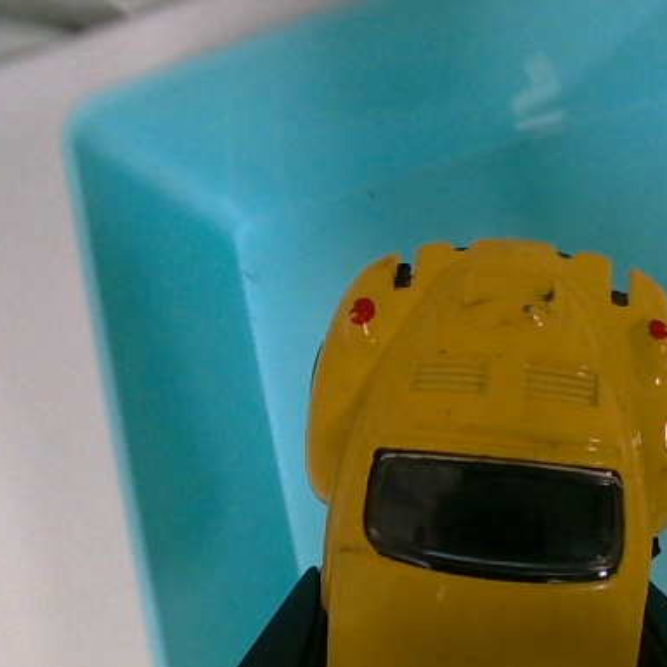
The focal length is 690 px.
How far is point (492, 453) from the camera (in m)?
0.071
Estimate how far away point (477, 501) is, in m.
0.071
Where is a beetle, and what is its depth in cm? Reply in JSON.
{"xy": [491, 520], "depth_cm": 7.0}
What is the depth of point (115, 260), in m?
0.230
